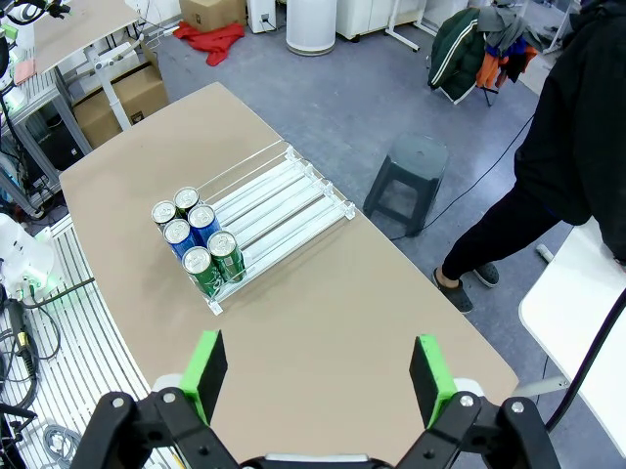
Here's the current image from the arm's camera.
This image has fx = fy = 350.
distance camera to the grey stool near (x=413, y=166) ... 1.5 meters
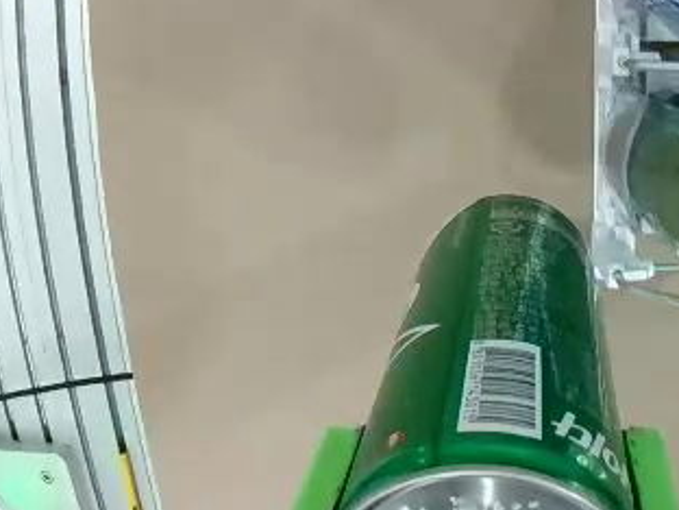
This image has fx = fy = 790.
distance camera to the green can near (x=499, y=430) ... 0.1 meters
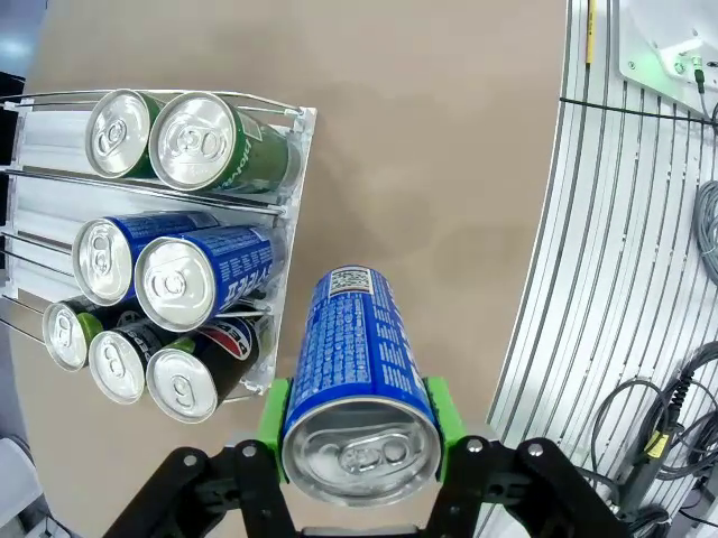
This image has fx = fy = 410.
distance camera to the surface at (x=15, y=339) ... 0.4 meters
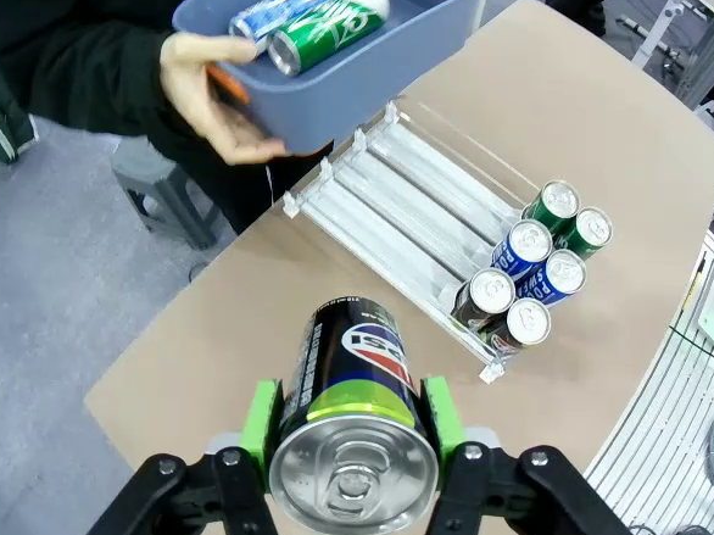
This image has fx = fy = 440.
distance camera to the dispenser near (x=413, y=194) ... 0.6 meters
